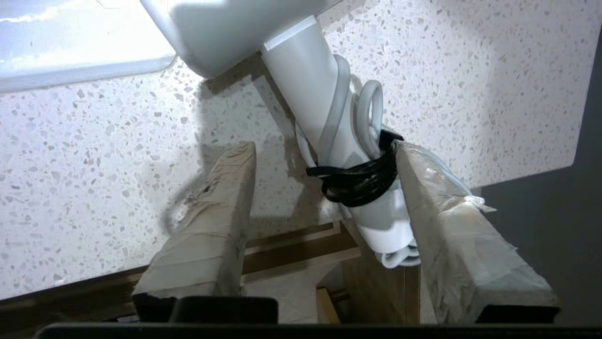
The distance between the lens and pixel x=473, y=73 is 235 mm.
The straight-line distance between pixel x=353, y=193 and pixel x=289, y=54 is 84 mm.
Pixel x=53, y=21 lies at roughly 173 mm from the camera.
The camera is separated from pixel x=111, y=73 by 187 mm.
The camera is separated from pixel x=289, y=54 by 156 mm.
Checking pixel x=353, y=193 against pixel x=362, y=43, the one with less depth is pixel x=353, y=193.
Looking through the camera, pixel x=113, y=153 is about 204 mm away.
